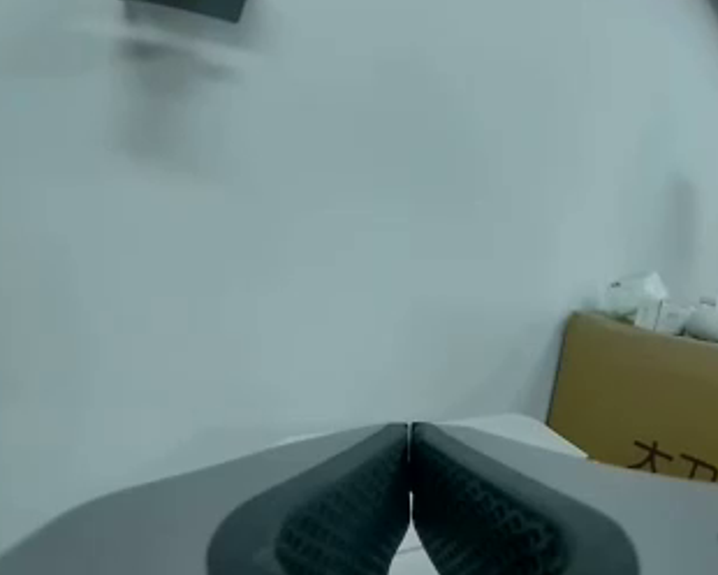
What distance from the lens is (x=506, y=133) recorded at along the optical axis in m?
0.600

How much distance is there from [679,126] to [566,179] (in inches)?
30.74

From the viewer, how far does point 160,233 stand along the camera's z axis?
44.1cm

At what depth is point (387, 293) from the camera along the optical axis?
0.565 m

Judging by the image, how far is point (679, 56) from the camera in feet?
2.762

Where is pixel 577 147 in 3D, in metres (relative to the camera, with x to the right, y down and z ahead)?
(0.506, -0.327, 0.676)

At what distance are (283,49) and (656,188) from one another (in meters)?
1.108

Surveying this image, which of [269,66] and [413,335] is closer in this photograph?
[269,66]

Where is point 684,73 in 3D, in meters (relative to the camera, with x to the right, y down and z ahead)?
(1.255, -0.837, 0.862)

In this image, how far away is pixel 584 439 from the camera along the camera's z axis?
0.651 metres

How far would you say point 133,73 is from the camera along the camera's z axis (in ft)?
1.281

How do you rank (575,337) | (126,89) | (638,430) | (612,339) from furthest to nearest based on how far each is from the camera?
(575,337) → (612,339) → (638,430) → (126,89)

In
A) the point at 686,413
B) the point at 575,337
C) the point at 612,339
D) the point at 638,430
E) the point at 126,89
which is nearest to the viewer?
the point at 126,89

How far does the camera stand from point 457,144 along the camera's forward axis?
568 millimetres

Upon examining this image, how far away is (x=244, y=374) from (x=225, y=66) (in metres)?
0.438

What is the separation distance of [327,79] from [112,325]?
1.514ft

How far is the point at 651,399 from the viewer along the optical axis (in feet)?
1.684

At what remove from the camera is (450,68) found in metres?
0.541

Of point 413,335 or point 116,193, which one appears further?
point 413,335

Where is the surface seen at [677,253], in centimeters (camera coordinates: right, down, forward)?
(111.3, -9.9, 92.5)

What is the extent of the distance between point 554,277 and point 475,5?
1.974ft

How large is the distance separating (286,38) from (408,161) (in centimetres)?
27.0

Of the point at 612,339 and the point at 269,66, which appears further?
the point at 612,339
